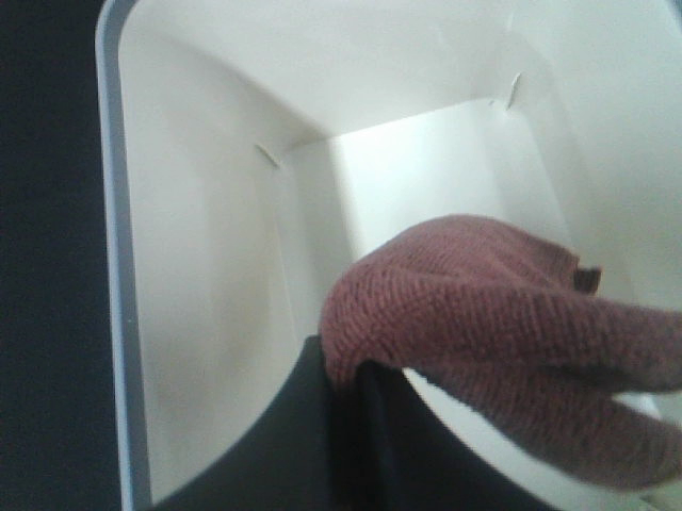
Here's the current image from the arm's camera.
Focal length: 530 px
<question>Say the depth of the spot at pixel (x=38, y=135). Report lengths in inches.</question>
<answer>About 19.4 inches.</answer>
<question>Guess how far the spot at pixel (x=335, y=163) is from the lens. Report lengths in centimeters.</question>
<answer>About 43.5 centimeters.</answer>
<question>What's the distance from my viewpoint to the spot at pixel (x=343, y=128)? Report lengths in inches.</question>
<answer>About 17.1 inches.</answer>
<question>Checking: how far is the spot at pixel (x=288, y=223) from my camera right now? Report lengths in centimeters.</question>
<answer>About 43.1 centimeters.</answer>
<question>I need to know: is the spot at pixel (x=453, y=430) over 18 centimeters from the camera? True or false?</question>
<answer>True.</answer>
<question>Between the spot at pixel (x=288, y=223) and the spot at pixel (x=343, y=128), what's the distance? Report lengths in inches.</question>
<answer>About 3.5 inches.</answer>
